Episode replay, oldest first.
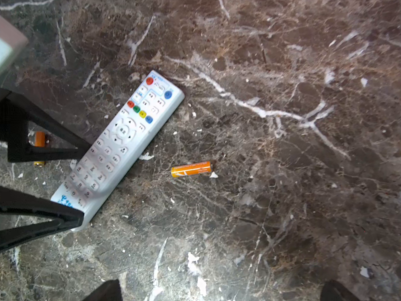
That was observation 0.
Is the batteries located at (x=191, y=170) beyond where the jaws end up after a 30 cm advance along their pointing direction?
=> Nope.
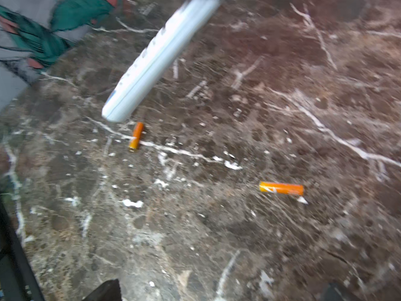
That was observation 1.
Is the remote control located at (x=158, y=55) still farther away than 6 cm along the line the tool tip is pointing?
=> Yep.
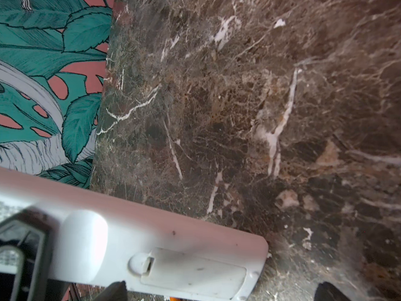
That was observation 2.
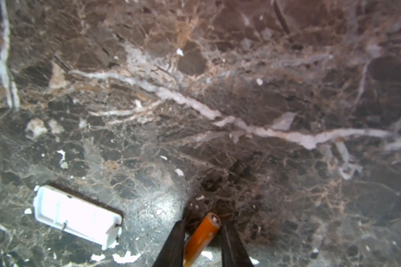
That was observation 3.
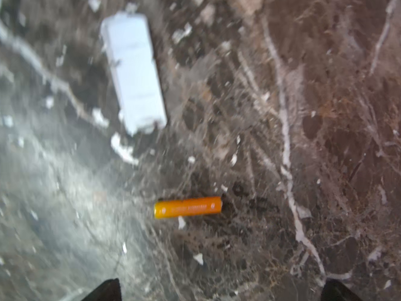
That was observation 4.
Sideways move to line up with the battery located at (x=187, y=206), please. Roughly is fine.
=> Left by 2 cm.
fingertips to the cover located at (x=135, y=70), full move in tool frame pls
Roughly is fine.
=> Left by 5 cm, then up by 9 cm, then forward by 7 cm.
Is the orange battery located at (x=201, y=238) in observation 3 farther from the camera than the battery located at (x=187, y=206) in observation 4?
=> Nope.
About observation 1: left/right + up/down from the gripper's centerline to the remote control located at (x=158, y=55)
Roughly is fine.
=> Left by 5 cm, then up by 10 cm.
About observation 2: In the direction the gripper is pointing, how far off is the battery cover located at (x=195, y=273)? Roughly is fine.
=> 2 cm.
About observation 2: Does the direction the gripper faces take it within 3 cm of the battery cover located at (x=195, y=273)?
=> Yep.
